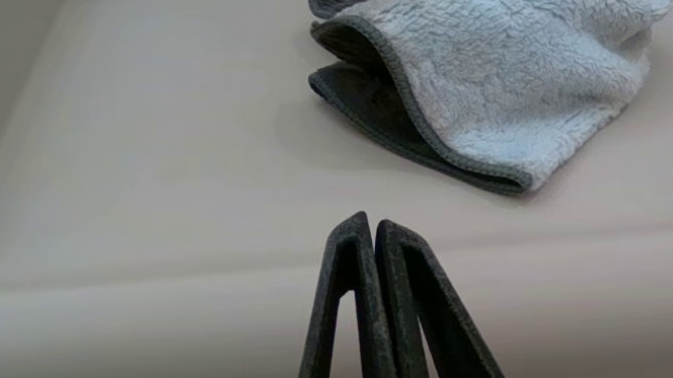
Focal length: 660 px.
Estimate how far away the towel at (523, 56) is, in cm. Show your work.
Actual span ≈ 13.4 cm
Endpoints: (337, 109), (659, 18)
Span in the image = √((659 - 337)² + (109 - 18)²) = 335 px
Distance from the camera = focal length × actual span / span in the image = 660 × 13.4 / 335 = 26.4 cm
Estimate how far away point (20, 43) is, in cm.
31.9
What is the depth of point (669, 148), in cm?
26.0
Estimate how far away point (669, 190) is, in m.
0.24
